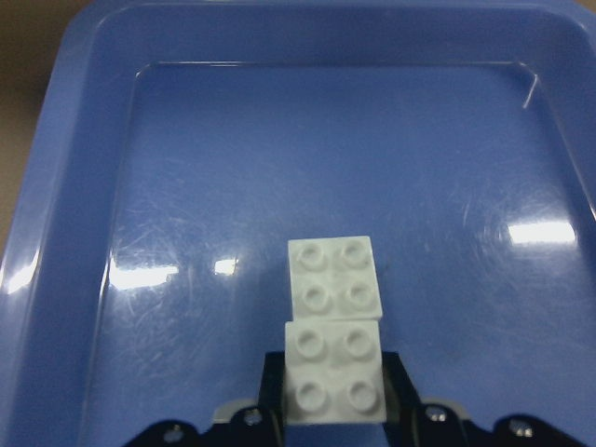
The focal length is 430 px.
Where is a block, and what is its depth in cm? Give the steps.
Pixel: (333, 372)
Edge pixels: (333, 322), (335, 423)
Size in pixels = √((335 − 333)² + (423 − 322)²) = 101 px
Real size ≈ 3.2 cm
Depth = focal length × real size ÷ size in pixels = 430 × 3.2 ÷ 101 = 13.6 cm
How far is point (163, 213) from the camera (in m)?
0.190
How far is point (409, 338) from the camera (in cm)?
17.1
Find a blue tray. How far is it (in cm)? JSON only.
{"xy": [211, 132], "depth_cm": 21.2}
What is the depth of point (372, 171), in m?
0.205
